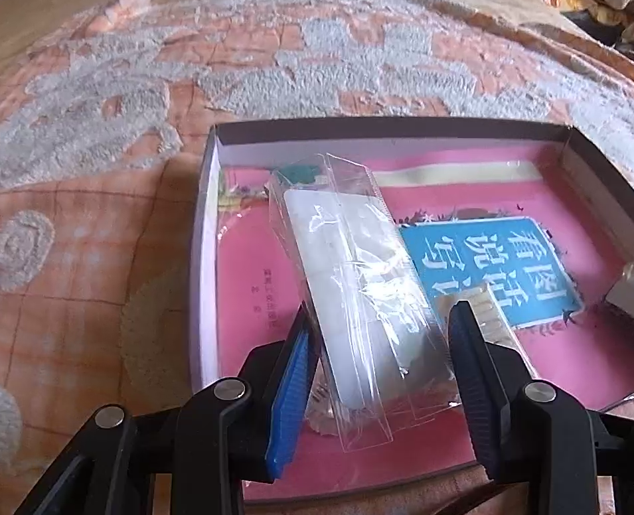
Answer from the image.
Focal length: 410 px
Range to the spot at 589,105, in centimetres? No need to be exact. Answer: The spot at 589,105 sits about 41 centimetres away.
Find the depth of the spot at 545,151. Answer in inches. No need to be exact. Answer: 12 inches or so.
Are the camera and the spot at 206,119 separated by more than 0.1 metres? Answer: yes
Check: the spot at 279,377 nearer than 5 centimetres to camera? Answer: no
